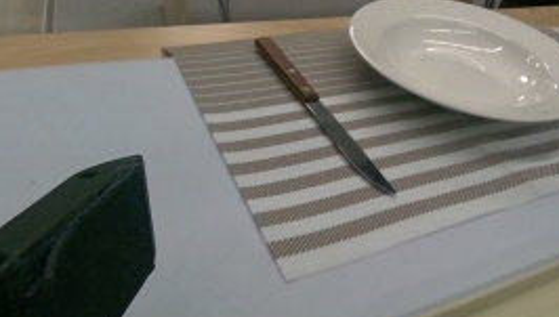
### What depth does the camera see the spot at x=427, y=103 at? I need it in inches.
Around 14.7 in

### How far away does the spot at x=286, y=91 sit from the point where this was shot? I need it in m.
Around 0.369 m

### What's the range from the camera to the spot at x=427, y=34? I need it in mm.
Around 438 mm

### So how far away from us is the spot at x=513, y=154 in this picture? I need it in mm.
Around 330 mm

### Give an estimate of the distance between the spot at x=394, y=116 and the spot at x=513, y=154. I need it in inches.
Around 3.8 in

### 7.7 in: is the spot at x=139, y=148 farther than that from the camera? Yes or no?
Yes

